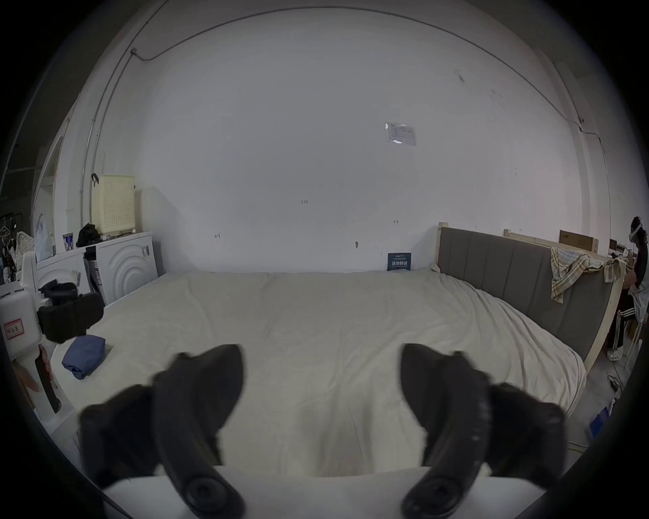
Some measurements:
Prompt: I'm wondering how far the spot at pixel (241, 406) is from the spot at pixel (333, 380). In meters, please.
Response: 0.216m.

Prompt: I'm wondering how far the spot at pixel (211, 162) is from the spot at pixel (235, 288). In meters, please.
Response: 0.939m.

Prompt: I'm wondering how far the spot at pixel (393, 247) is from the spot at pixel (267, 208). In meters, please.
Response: 0.880m.

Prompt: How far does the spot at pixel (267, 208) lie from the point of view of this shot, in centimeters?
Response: 119.0cm.

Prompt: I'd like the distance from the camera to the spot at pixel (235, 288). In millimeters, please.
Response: 910mm.

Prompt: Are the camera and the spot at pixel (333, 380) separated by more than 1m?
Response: No.

